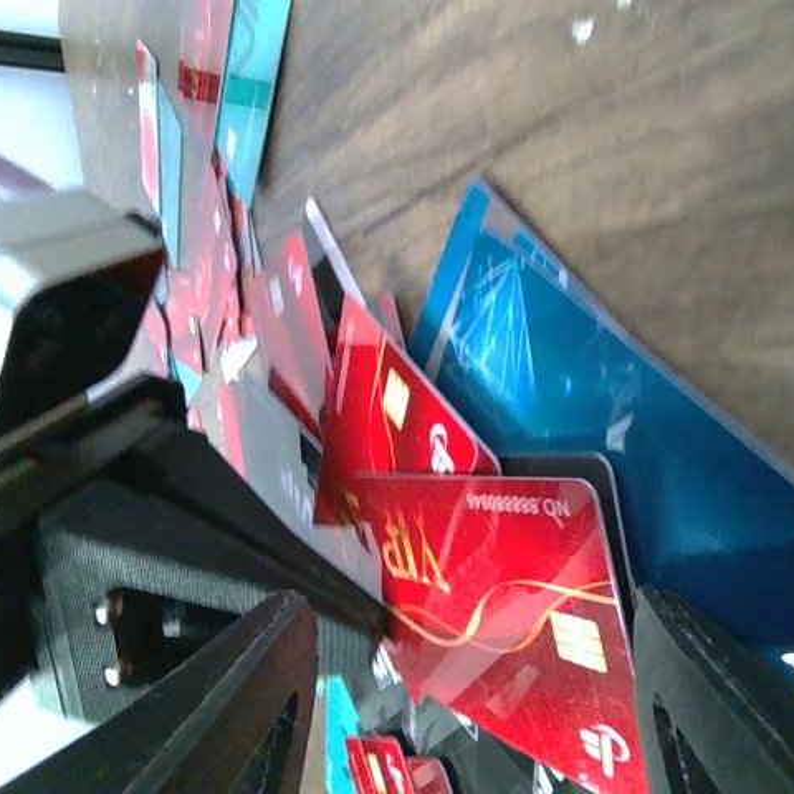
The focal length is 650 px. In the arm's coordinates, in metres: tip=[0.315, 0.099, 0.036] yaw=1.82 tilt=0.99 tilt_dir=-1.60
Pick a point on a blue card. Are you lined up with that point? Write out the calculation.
Blue card: at (649, 447)
Spot straight below the gripper: (563, 596)
Error right in the image ≈ 0.011 m
Error up in the image ≈ 0.026 m
Image right, in the arm's axes = (cos(yaw), sin(yaw)) = (cos(1.82), sin(1.82)) = (-0.247, 0.969)
Image up, in the arm's axes = (-sin(yaw), cos(yaw)) = (-0.969, -0.247)
Move = error right × image right + error up × image up = 0.011 × (-0.247, 0.969) + 0.026 × (-0.969, -0.247) = (-0.028, 0.004) m
Goal = tip + move = (0.315, 0.099) + (-0.028, 0.004) = (0.287, 0.103) m
Length of the move = √((-0.028)² + 0.004²) = 0.028 m
Lined up (within 0.02 m)? 0.028 ≥ 0.02, so no
